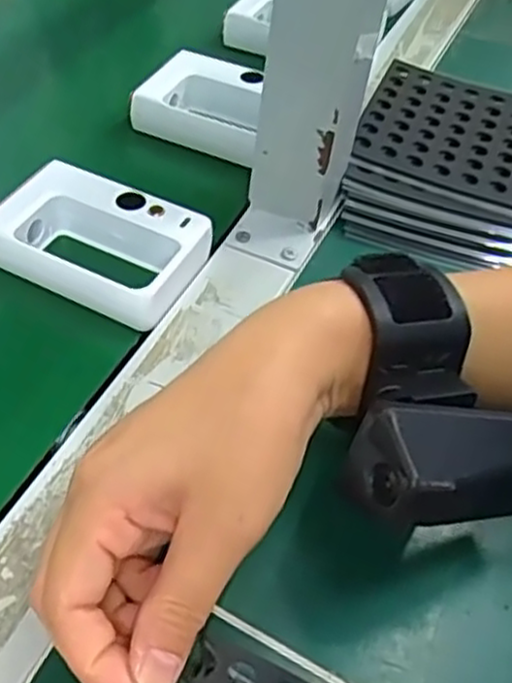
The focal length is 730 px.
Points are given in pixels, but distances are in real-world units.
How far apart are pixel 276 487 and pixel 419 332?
0.070 meters

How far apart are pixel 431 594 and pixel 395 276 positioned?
109 mm

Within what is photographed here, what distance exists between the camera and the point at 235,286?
0.349 metres

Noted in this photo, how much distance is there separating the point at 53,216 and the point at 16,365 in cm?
13.5

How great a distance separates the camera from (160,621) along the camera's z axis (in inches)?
8.30

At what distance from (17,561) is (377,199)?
24.5cm

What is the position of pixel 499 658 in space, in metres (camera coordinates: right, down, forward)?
(0.074, 0.099, 0.257)

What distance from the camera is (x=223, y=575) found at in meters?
0.214

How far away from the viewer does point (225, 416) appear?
22.0cm

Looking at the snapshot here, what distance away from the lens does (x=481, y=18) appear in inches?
21.30

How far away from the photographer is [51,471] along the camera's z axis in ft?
0.897

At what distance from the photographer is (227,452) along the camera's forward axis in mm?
217

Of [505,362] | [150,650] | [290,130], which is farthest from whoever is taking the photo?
[290,130]

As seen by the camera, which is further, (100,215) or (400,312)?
(100,215)

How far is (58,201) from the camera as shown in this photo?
34.8 cm

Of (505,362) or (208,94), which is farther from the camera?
(208,94)

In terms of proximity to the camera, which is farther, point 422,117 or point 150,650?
point 422,117

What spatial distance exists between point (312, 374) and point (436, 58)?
0.374 m

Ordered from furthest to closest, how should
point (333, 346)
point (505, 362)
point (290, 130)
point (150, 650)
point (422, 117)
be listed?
1. point (422, 117)
2. point (290, 130)
3. point (505, 362)
4. point (333, 346)
5. point (150, 650)

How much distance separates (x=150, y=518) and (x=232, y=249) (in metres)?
0.177

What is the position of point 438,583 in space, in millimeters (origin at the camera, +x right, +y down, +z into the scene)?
(60, 82, 273)

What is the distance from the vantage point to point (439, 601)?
0.268 metres

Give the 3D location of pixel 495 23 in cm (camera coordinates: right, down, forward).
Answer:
(16.6, -22.8, 54.6)
